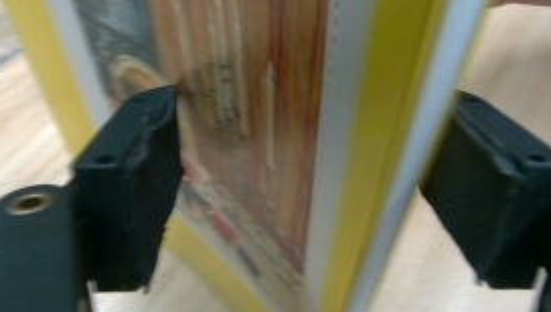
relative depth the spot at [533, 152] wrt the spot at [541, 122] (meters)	-0.17
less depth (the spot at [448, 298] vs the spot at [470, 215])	spot at [470, 215]
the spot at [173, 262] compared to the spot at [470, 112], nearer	spot at [470, 112]
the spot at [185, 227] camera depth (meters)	0.16
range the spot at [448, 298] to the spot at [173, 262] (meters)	0.11
